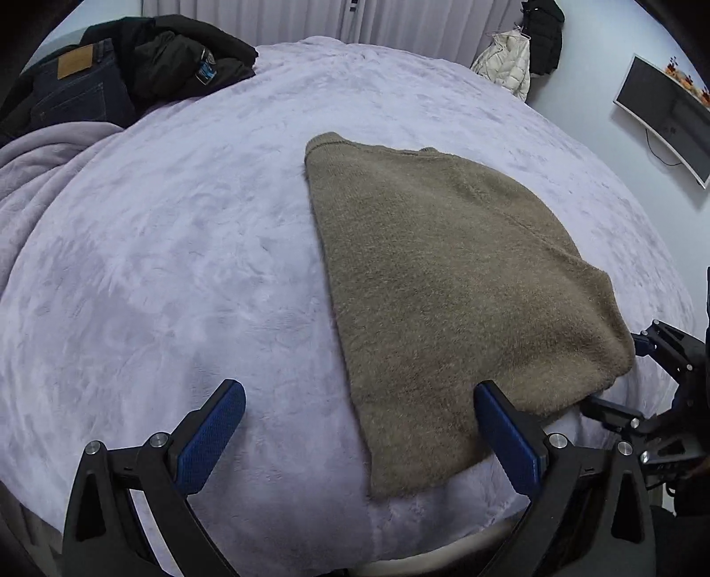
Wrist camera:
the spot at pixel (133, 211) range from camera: 7.2in
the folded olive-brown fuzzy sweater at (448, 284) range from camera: 5.1in
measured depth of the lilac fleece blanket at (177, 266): 6.2in
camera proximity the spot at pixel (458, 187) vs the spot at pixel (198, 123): The spot at pixel (458, 187)
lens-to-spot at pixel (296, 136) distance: 10.5in
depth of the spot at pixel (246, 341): 5.5in
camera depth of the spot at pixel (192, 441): 2.6in
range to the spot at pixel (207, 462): 2.8in
